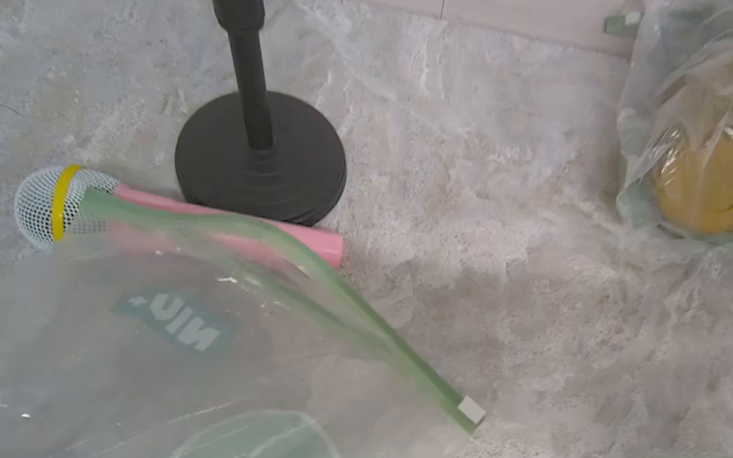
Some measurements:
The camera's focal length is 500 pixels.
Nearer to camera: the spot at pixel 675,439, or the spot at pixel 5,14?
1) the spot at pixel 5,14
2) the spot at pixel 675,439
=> 2
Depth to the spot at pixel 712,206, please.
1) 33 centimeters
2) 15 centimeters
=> 1
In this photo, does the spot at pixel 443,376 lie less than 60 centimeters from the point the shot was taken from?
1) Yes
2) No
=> 1
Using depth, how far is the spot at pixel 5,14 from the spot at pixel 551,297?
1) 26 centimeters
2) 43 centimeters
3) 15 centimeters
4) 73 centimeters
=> 2
